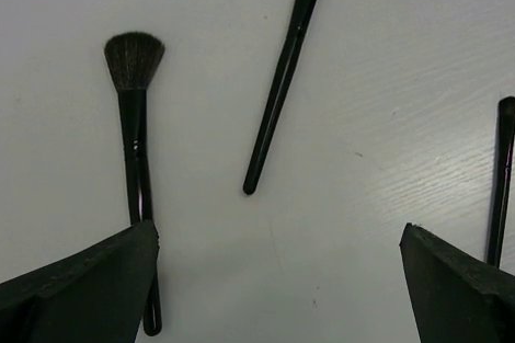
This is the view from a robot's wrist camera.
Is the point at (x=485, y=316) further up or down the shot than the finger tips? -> down
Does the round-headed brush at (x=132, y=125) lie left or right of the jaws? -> left
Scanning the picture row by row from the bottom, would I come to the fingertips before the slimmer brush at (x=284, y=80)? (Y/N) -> Y
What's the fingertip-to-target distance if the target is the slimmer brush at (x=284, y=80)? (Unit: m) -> 0.142
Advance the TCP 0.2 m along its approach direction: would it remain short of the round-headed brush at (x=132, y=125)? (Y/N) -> N
